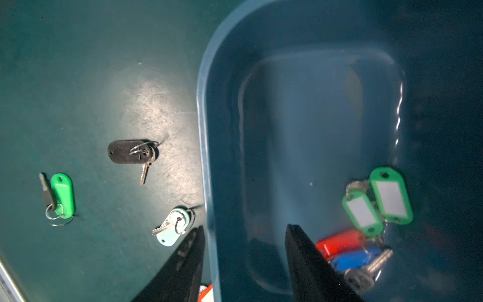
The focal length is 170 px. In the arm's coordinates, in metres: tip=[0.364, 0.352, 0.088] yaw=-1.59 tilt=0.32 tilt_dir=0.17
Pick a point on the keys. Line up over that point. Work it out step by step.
Keys: pixel (339, 241)
Where the gripper would land: (250, 191)
Gap right in the image ~ 0.087 m
Gap up in the image ~ -0.044 m
Image right, in the arm's axes = (cos(yaw), sin(yaw)) = (cos(-1.59), sin(-1.59)) = (-0.019, -1.000)
Image up, in the arm's axes = (-sin(yaw), cos(yaw)) = (1.000, -0.019)
Move = gap right * image right + gap up * image up = 0.087 * (-0.019, -1.000) + (-0.044) * (1.000, -0.019) = (-0.046, -0.086) m
New position = tip + move = (0.364, 0.352) + (-0.046, -0.086) = (0.318, 0.266) m
Length of the move = sqrt((-0.046)**2 + (-0.086)**2) = 0.098 m
Already lined up (within 0.02 m)? 0.098 >= 0.02, so no
